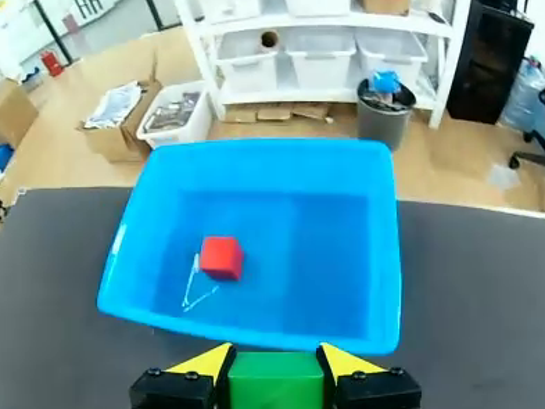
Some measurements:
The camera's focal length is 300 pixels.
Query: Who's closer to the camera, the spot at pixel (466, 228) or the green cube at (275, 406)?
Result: the green cube at (275, 406)
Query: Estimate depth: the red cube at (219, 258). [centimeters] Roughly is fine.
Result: about 24 centimeters
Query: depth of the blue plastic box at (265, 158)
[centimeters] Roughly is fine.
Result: about 27 centimeters
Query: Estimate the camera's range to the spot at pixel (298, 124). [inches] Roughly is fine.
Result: about 56 inches
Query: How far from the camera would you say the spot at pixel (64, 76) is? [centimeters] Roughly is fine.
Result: about 267 centimeters
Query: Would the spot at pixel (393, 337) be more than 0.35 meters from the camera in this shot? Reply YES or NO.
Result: NO
